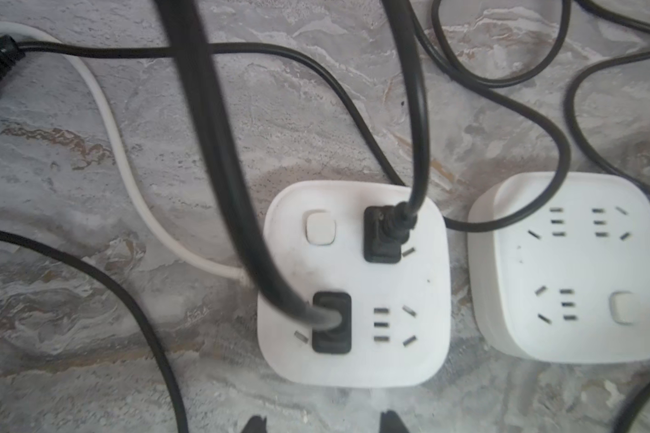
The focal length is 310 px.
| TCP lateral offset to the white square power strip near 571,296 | right 12.8 centimeters |
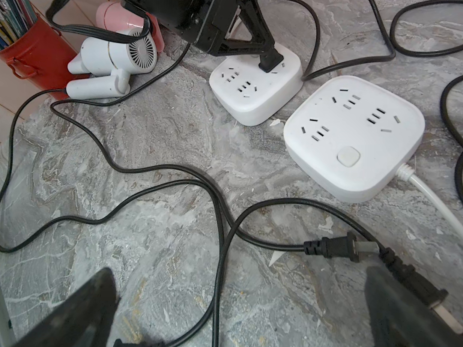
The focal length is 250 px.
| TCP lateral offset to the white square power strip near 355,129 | right 9.8 centimeters |
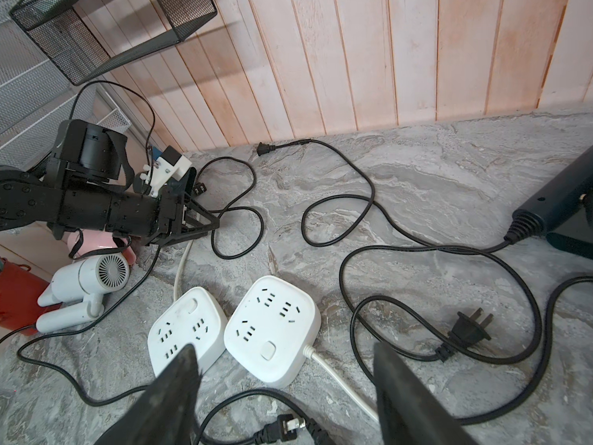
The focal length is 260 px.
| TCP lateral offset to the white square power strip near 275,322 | left 1.6 centimeters |
